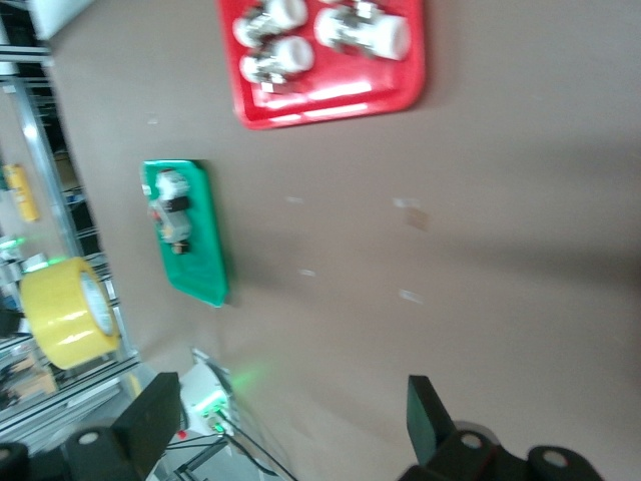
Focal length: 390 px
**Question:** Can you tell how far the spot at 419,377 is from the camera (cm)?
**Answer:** 14cm

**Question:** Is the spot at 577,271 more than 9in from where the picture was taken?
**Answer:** Yes

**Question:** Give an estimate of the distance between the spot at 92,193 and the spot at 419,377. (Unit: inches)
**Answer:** 60in

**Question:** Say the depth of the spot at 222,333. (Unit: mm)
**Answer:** 977mm

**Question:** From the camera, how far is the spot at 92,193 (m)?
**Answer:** 1.38m

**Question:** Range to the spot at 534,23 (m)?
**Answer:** 0.34m

